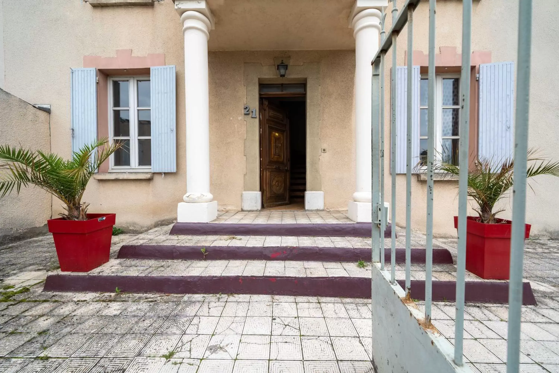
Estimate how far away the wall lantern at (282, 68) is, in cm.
476.2
